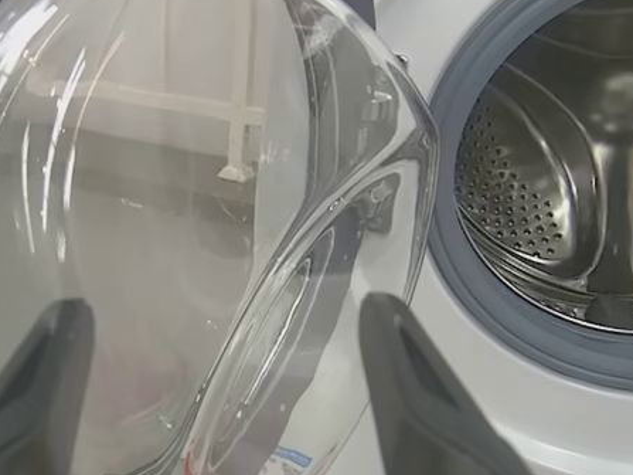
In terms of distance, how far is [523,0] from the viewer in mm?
486

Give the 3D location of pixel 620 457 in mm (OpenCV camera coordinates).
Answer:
(244, 177, 602)

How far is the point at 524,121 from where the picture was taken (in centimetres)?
85.2

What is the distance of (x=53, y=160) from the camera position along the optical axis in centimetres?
20.9

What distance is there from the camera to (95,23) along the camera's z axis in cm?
21.3

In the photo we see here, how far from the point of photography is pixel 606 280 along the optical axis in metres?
0.879

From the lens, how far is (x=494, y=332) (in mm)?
597

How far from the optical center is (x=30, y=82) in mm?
202

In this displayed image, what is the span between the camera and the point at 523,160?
87.4 cm

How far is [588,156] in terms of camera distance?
0.860 m
